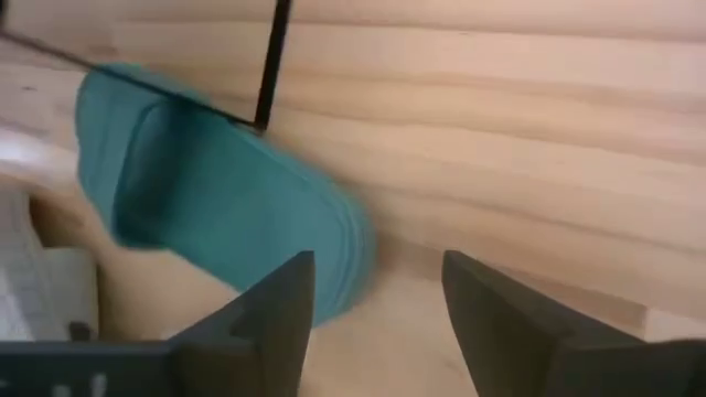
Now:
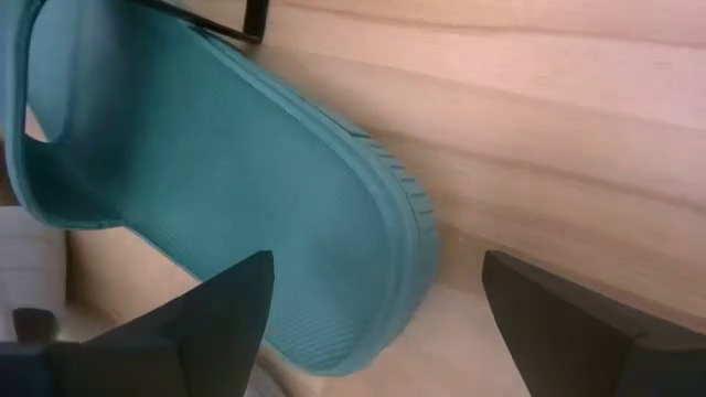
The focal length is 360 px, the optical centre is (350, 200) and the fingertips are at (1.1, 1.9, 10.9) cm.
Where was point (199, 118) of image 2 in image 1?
[227, 175]
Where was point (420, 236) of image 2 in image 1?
[364, 240]
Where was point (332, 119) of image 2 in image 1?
[315, 173]
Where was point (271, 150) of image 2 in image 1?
[278, 192]
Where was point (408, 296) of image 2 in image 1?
[355, 279]
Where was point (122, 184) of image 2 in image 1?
[165, 221]
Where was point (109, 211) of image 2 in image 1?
[154, 242]
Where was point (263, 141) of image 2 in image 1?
[272, 187]
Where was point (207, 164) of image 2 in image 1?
[232, 205]
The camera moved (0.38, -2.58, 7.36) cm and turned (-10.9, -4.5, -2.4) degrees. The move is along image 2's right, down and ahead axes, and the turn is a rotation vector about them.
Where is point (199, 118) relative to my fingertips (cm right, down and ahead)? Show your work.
In image 1: (227, 175)
Lens distortion: small
With the camera's turn undone = (227, 175) rotated by (10.9, 4.5, 2.4) degrees = (257, 101)
Disparity in x = 257 - 199 = 58 px
Pixels from centre = 257 - 350 = -93 px
Depth = (focal length * move right - pixels from centre * move ahead) / disparity = (360 * 0.38 - (-93) * 7.36) / 58 = (136.8 - (-684.48)) / 58 = 821.28 / 58 = 14.2 cm
Right of the camera = (x - centre x) * depth / focal length = (199 - 350) * 14.2 / 360 = -6.0 cm
Down from the camera = (y - centre y) * depth / focal length = (118 - 200) * 14.2 / 360 = -3.2 cm
Offset = (right, down, depth) - fingertips = (-6.0, -3.2, 14.2) - (1.1, 1.9, 10.9) = (-7.1, -5.1, 3.3) cm
Between the fingers? no
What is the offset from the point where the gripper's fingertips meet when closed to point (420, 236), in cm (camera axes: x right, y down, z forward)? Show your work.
In image 1: (364, 240)
Lens distortion: small
With the camera's turn undone = (364, 240) rotated by (10.9, 4.5, 2.4) degrees = (392, 172)
Disparity in y = 172 - 236 = -64 px
Pixels from centre = 172 - 200 = -28 px
Depth = (focal length * move down - pixels from centre * move ahead) / disparity = (360 * (-2.58) - (-28) * 7.36) / (-64) = (-928.8 - (-206.08)) / (-64) = -722.72 / (-64) = 11.3 cm
Right of the camera = (x - centre x) * depth / focal length = (420 - 350) * 11.3 / 360 = 2.2 cm
Down from the camera = (y - centre y) * depth / focal length = (236 - 200) * 11.3 / 360 = 1.1 cm
Offset = (right, down, depth) - fingertips = (2.2, 1.1, 11.3) - (1.1, 1.9, 10.9) = (1.1, -0.8, 0.4) cm
Between the fingers? maybe
